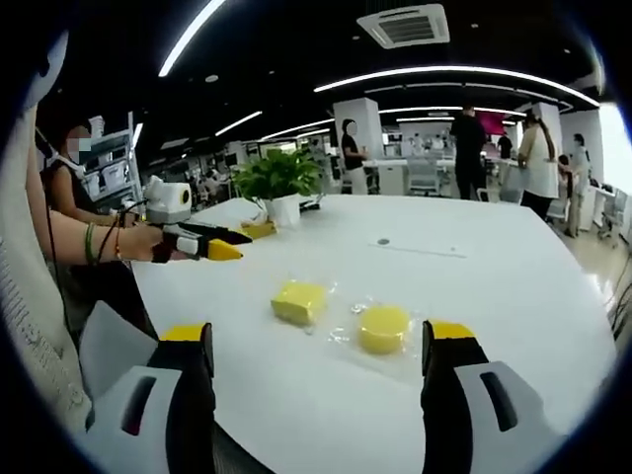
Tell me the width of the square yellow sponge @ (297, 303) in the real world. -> Roughly 9.5 cm.
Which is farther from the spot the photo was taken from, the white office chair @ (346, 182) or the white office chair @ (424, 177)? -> The white office chair @ (346, 182) sits farther back.
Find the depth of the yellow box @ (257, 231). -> The yellow box @ (257, 231) sits about 78.2 cm away.
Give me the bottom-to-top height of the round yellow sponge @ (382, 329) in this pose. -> I'd say 4.0 cm.
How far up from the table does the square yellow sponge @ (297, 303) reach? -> I'd say 4.1 cm.
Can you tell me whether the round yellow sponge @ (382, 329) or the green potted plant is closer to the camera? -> The round yellow sponge, I think.
